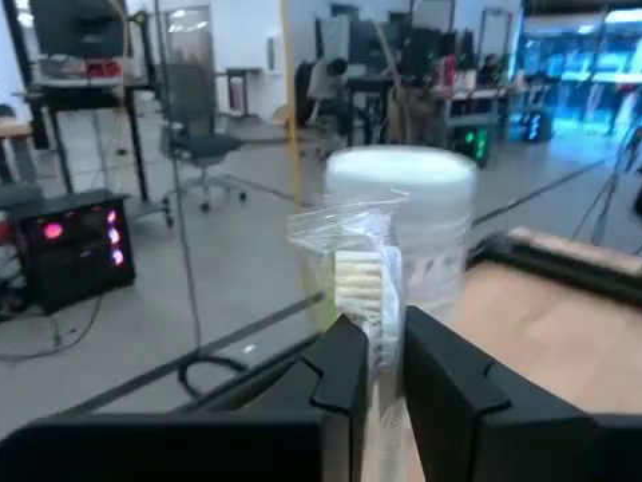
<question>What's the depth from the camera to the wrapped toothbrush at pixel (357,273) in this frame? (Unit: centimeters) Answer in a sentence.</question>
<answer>Looking through the camera, the wrapped toothbrush at pixel (357,273) is about 10.7 cm away.</answer>
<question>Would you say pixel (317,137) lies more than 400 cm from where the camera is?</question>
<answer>yes</answer>
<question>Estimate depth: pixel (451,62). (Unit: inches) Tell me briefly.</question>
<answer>Looking through the camera, pixel (451,62) is about 178.0 in away.</answer>
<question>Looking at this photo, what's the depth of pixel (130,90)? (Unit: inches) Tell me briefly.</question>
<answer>The distance from the camera to pixel (130,90) is 110.5 in.</answer>
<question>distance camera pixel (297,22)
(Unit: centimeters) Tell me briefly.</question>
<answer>In camera coordinates, pixel (297,22) has a depth of 524.3 cm.</answer>
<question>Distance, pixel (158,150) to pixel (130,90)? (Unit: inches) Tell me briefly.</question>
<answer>Between pixel (158,150) and pixel (130,90), the distance is 30.8 in.</answer>
